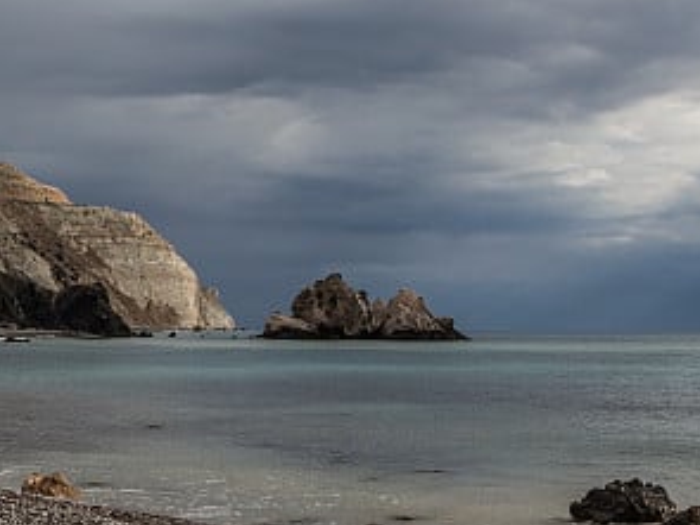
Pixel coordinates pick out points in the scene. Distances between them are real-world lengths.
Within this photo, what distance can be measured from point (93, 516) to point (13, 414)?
32113 mm

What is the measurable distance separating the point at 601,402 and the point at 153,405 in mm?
28759

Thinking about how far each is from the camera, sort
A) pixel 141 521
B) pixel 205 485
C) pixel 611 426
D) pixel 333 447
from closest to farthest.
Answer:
pixel 141 521 < pixel 205 485 < pixel 333 447 < pixel 611 426

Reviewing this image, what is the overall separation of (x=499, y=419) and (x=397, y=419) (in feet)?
17.8

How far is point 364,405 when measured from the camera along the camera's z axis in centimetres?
7134

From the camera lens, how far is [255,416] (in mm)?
60574

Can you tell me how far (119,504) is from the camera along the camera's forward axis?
3039 centimetres

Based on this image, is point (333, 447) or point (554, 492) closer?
point (554, 492)

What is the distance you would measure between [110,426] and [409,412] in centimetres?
1908

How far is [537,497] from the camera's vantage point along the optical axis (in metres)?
34.7

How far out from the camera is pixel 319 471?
128ft

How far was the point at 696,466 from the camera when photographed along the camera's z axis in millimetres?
44372

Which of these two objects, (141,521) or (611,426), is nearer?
(141,521)

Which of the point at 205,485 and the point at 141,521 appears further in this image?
the point at 205,485

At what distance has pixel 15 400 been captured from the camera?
6460cm

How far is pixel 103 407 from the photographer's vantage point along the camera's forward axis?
206 ft

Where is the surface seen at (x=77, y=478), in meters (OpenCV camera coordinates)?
(-7.99, 6.33, 35.28)

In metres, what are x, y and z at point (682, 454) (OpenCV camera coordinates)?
(12.51, 7.32, 48.33)

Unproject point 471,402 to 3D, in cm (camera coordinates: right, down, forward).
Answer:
(710, 841, 7464)

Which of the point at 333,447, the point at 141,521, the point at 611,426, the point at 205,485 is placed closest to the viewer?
the point at 141,521

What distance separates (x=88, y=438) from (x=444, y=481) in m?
15.9

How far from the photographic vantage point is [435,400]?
76.5 metres

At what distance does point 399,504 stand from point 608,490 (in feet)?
17.2
